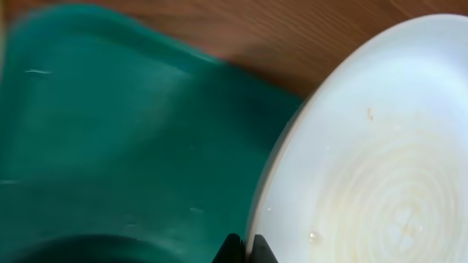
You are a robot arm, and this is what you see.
Input: lateral offset of the turquoise tray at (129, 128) from the gripper fingers? (in cm)
Output: 8.2 cm left.
Input: Still short of the white plate at (378, 218) after the jaws advance 6 cm straight ahead? Reply YES or NO.
Output: NO.
Input: Would the gripper have to move left or right to meet the white plate at (378, 218)?
Output: Right.
Input: What's the depth to the turquoise tray? (in cm)
Output: Roughly 19.2 cm.
